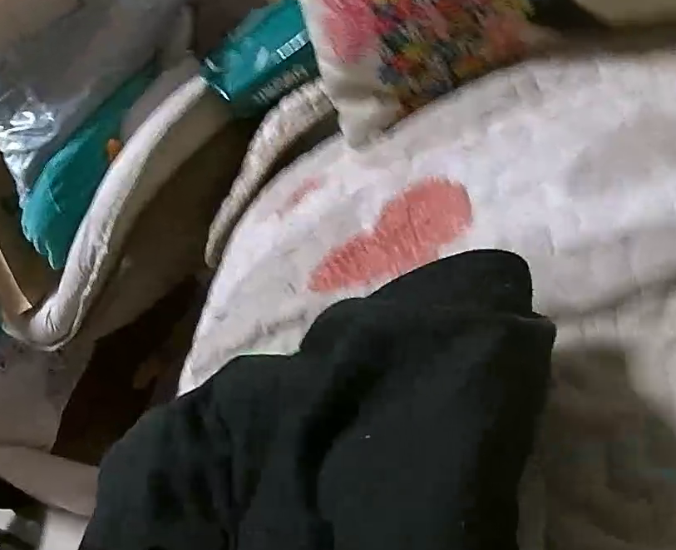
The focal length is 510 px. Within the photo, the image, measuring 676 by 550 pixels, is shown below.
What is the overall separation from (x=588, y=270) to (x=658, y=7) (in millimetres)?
160

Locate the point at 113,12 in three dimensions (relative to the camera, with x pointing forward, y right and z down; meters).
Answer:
(0.615, -0.324, -0.393)

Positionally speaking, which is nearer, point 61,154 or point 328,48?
point 328,48

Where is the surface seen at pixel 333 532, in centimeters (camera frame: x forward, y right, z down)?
(10.1, -0.2, 5.6)

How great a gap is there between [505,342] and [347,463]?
0.046 meters

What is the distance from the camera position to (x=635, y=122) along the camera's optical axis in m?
0.193

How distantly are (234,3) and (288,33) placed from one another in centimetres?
32.9

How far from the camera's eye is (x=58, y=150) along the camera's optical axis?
56.5 cm

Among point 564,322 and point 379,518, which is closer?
point 379,518

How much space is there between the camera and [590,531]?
0.116 meters

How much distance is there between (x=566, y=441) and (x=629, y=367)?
1.23 inches

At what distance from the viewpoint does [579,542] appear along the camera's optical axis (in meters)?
0.117

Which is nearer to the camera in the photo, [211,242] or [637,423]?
[637,423]

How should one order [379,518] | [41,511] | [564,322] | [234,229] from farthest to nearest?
[41,511] → [234,229] → [564,322] → [379,518]

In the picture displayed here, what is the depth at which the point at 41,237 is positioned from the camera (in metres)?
0.582

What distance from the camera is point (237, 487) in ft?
0.470

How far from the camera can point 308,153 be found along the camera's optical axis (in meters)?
0.425

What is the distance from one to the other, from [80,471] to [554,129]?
119.0 centimetres

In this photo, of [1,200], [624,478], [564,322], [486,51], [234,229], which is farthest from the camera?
[1,200]

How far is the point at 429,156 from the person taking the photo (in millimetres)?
276

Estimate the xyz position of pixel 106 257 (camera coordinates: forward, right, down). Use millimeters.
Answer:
(506, -244, -30)

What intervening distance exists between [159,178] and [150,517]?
38.0 centimetres

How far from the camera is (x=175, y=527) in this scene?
0.145 meters
